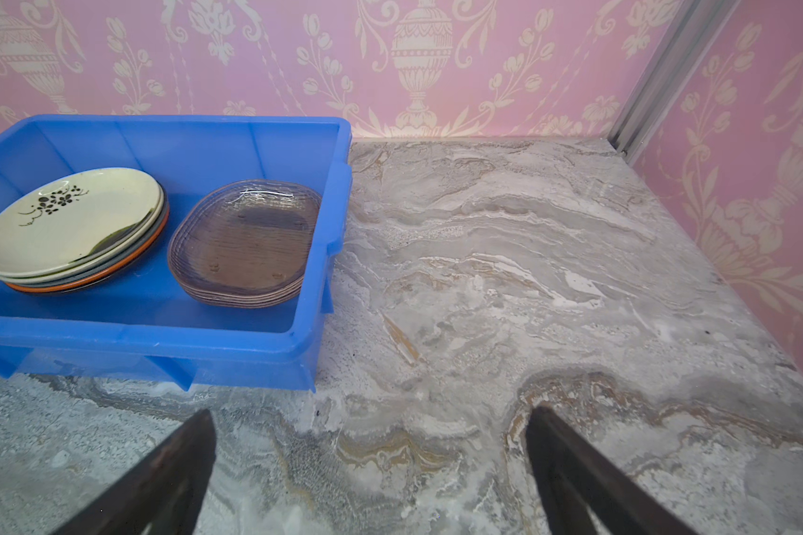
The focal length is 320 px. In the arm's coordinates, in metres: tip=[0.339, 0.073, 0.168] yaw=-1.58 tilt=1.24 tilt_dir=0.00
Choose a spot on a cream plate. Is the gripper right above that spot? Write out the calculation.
Cream plate: pixel (66, 223)
Going straight down, the gripper lands at: (374, 508)
Gap right in the image ~ -0.326 m
Gap up in the image ~ 0.227 m
Image right, in the arm's axes = (cos(yaw), sin(yaw)) = (cos(-1.58), sin(-1.58)) = (-0.009, -1.000)
Image up, in the arm's axes = (-sin(yaw), cos(yaw)) = (1.000, -0.009)
Move = gap right * image right + gap up * image up = -0.326 * (-0.009, -1.000) + 0.227 * (1.000, -0.009) = (0.230, 0.324) m
Goal = tip + move = (0.339, 0.073) + (0.230, 0.324) = (0.569, 0.397) m
Distance to move = sqrt(0.230**2 + 0.324**2) = 0.397 m
Lined up (within 0.02 m)? 0.397 >= 0.02, so no
